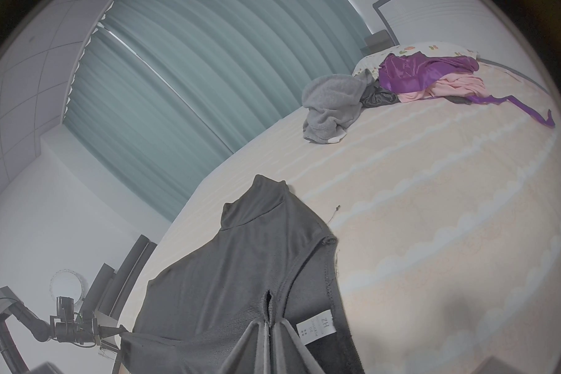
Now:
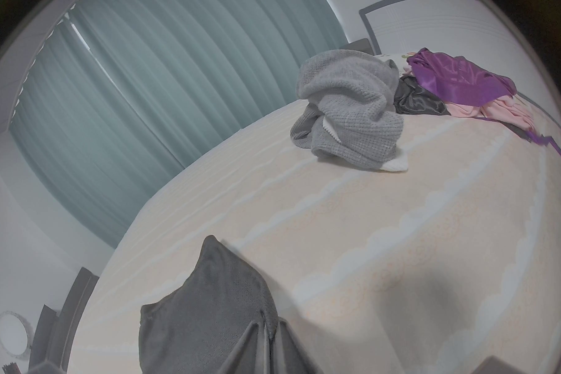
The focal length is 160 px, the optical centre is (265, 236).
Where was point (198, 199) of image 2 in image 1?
[250, 168]
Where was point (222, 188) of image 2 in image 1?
[264, 160]
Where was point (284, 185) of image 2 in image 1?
[292, 155]
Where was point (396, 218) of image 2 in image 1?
[323, 159]
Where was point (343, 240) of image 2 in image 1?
[303, 168]
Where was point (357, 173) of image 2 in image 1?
[320, 146]
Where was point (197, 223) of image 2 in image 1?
[251, 178]
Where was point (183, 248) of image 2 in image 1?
[243, 188]
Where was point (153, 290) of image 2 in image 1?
hidden
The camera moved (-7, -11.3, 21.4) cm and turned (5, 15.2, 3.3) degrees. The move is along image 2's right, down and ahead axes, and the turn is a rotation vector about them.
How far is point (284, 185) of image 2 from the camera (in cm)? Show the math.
Match in image 1: (292, 155)
Lens distortion: too large to triangulate
Depth by eye ≈ 18.8 cm
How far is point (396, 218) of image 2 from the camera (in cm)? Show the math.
Match in image 1: (323, 159)
Lens distortion: too large to triangulate
Depth by eye ≈ 9.4 cm
